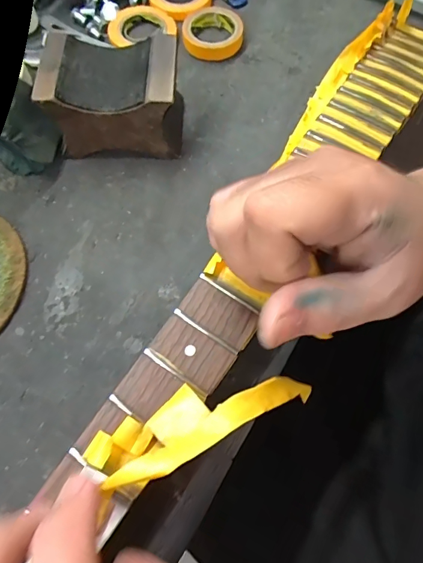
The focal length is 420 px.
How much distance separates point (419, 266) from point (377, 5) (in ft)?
1.064

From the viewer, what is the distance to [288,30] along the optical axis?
0.372 metres

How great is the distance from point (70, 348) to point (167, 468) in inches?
4.37

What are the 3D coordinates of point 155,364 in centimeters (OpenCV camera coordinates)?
(-3.1, 4.6, 23.5)

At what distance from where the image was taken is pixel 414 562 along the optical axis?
12.43 inches

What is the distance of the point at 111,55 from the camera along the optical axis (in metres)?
0.304

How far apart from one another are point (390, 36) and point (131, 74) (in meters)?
0.209

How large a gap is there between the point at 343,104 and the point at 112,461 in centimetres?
28.3

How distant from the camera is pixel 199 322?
24.4 centimetres

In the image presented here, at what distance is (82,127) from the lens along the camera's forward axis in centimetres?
29.4

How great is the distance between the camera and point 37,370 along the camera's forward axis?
0.263 m

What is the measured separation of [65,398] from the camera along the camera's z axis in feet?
0.838

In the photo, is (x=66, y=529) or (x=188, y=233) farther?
(x=188, y=233)

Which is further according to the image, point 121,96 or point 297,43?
point 297,43

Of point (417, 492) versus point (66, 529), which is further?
point (417, 492)

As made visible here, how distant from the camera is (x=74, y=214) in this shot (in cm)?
30.9

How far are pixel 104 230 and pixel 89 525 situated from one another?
8.19 inches

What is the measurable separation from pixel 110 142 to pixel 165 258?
9.8cm

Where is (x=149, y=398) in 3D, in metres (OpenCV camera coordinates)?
(-0.033, 0.063, 0.227)

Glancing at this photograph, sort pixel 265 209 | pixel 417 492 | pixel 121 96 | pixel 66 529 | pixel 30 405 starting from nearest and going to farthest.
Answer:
pixel 66 529
pixel 265 209
pixel 30 405
pixel 121 96
pixel 417 492

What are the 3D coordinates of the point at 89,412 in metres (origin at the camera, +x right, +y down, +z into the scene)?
(-0.073, 0.078, 0.251)

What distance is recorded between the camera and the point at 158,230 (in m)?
0.301

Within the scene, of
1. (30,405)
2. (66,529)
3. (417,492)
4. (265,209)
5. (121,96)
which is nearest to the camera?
(66,529)
